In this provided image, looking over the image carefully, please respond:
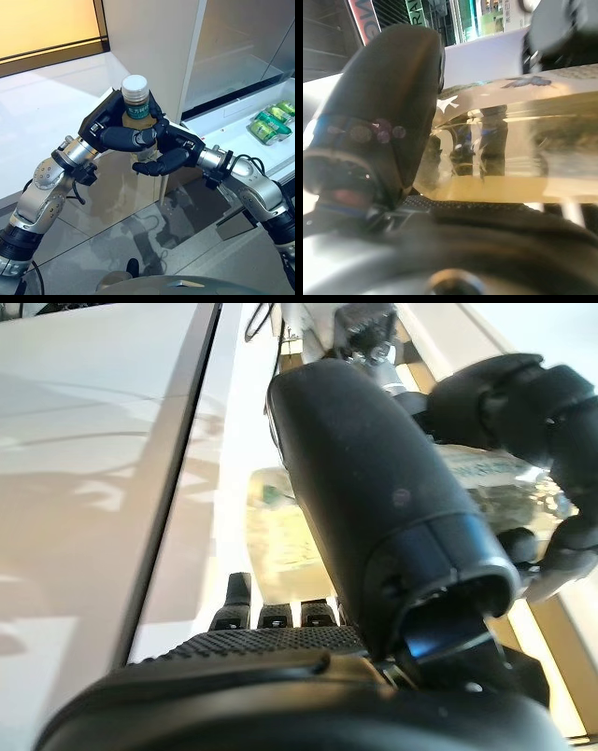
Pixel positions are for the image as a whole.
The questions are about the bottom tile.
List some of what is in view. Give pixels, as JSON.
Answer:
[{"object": "bottle", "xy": [285, 535]}]

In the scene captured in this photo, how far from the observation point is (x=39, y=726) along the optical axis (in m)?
0.20

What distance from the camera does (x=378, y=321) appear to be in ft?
0.60

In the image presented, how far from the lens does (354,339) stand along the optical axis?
18.6 cm
